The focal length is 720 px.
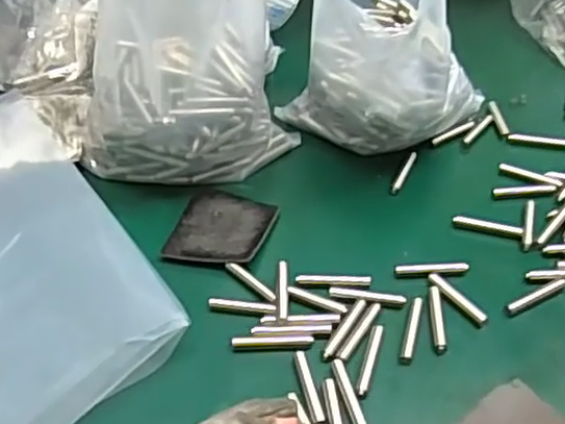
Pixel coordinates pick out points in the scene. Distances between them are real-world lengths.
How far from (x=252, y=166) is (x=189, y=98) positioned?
0.090m

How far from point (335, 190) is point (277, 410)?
0.259m

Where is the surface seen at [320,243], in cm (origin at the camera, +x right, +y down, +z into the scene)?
(2.8, 2.2, 51.7)

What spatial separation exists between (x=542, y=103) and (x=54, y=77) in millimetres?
434

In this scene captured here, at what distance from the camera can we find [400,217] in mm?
534

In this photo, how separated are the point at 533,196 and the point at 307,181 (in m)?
0.173

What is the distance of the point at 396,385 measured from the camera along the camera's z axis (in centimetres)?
41.5

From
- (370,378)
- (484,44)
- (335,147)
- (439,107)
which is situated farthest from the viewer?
(484,44)

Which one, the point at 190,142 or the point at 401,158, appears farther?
the point at 401,158

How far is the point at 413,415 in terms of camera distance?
1.316ft

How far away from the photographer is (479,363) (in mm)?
426

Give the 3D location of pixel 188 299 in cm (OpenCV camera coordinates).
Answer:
(-5.9, 5.5, 46.4)

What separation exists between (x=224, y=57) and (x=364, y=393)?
25.1cm

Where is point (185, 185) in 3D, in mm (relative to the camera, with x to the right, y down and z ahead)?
(-73, -20, 551)

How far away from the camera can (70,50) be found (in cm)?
61.7

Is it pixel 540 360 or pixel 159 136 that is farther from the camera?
pixel 159 136

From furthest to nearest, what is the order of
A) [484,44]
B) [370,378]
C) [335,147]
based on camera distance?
[484,44] → [335,147] → [370,378]

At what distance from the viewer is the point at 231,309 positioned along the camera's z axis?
0.459m

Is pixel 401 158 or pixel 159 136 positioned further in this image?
pixel 401 158

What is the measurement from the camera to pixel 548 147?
590 millimetres

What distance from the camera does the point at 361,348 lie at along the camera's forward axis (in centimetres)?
43.2

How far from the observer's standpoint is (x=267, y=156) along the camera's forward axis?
575 millimetres

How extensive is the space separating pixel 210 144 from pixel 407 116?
0.472 ft
